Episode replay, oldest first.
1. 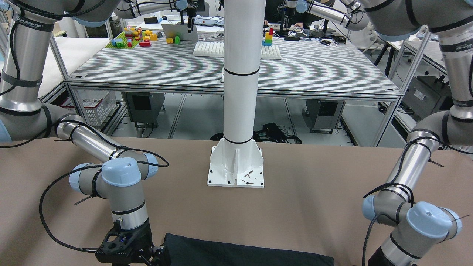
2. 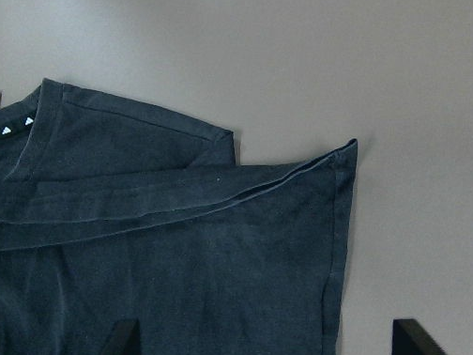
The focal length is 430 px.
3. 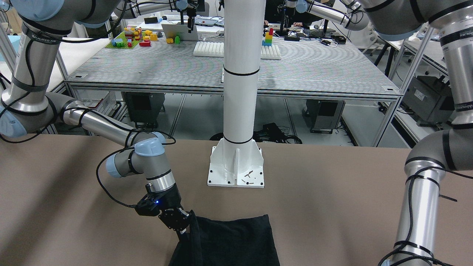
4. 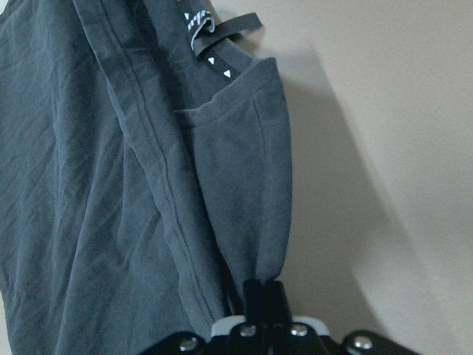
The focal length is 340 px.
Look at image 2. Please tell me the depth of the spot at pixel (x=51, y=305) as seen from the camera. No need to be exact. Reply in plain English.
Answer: Maybe 12 inches.
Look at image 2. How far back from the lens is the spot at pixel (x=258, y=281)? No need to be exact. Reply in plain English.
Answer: The depth is 11 inches.
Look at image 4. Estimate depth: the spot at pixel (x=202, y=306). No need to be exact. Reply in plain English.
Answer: It's 7 inches away.
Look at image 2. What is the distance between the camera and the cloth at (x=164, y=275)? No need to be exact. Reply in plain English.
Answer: Roughly 12 inches from the viewpoint.
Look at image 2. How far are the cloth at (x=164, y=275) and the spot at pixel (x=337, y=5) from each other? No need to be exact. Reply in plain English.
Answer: 9 inches
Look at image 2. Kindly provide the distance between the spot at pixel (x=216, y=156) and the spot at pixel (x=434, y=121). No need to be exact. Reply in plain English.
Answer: I get 6 inches.
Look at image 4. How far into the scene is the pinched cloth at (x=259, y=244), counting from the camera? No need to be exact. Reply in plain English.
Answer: Looks like 6 inches.
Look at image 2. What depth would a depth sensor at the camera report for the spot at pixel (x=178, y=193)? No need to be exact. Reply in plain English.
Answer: It's 12 inches away.
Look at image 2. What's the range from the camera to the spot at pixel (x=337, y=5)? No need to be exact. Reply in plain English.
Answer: It's about 13 inches away.
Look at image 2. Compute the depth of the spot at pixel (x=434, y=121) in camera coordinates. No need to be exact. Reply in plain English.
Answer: That's 11 inches.
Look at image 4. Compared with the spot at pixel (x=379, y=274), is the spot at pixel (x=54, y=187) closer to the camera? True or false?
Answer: false
